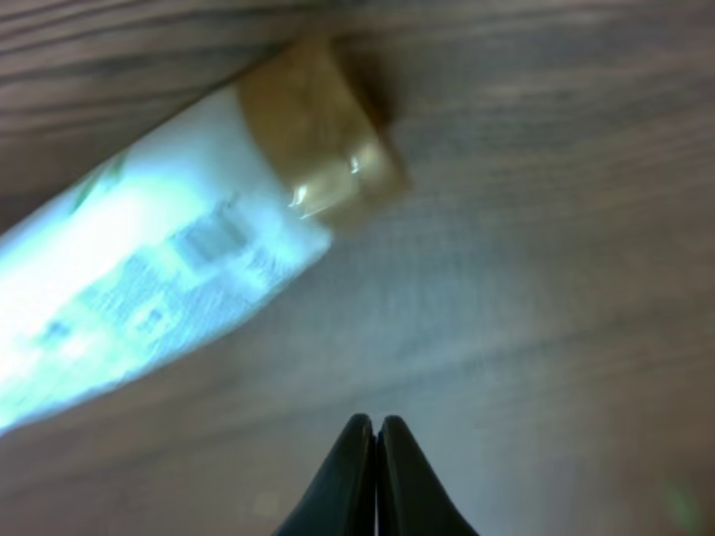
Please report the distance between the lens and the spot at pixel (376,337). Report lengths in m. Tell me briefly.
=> The spot at pixel (376,337) lies at roughly 0.196 m from the camera.
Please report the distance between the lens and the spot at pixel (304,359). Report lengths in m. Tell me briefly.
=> The spot at pixel (304,359) lies at roughly 0.201 m from the camera.
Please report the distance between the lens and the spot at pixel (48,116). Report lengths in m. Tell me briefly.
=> The spot at pixel (48,116) lies at roughly 0.151 m from the camera.
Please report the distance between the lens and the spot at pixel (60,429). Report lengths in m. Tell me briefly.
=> The spot at pixel (60,429) lies at roughly 0.217 m from the camera.
